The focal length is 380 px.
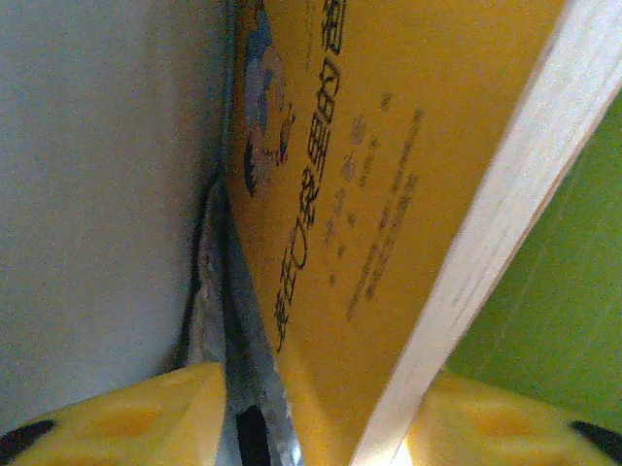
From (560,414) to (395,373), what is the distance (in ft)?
0.102

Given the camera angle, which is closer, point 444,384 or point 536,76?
point 536,76

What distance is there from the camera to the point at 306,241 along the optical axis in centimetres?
9.2

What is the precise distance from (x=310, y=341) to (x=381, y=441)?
2.7cm

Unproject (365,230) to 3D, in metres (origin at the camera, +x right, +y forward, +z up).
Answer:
(0.009, 0.068, 0.000)

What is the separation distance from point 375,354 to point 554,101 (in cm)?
4.8

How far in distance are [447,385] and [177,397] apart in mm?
53

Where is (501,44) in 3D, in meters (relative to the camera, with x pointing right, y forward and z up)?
(0.024, 0.048, 0.024)

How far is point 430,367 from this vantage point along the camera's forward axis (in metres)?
0.065

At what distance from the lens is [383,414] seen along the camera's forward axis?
7.0 cm

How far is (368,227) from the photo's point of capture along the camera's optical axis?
0.067 metres

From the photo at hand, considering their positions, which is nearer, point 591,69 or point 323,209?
point 591,69

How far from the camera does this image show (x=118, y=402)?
71 mm

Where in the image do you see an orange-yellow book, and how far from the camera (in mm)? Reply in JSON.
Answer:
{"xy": [369, 175], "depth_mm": 66}

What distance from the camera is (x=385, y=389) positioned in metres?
0.065

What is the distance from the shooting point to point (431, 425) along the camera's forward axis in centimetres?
7.1

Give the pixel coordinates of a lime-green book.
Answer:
[564, 291]

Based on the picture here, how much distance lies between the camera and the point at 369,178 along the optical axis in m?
0.066
